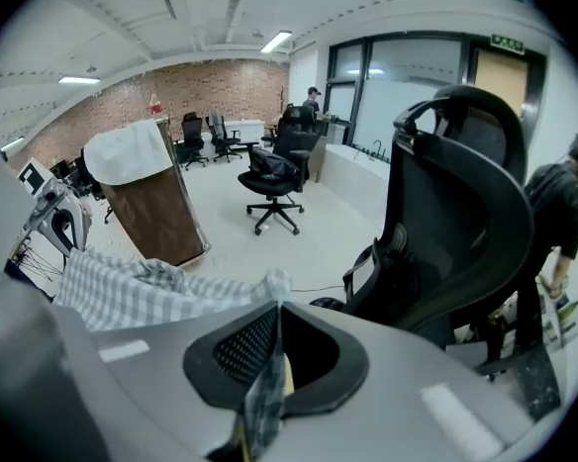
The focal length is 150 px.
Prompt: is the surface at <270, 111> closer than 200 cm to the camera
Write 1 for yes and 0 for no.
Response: 0

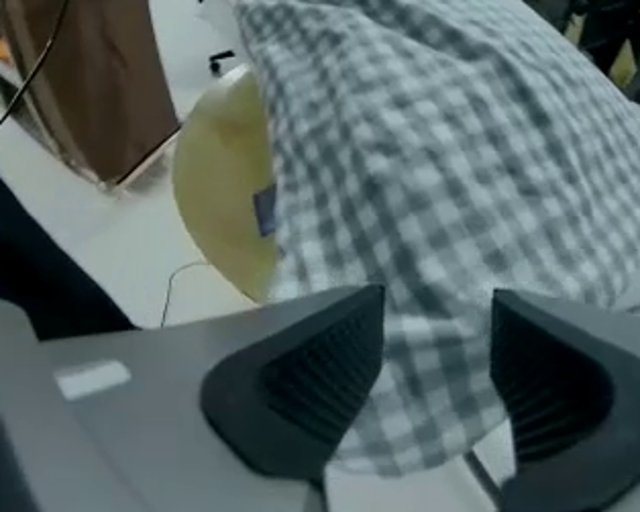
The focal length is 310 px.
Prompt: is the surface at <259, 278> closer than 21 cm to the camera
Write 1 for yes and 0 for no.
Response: 0

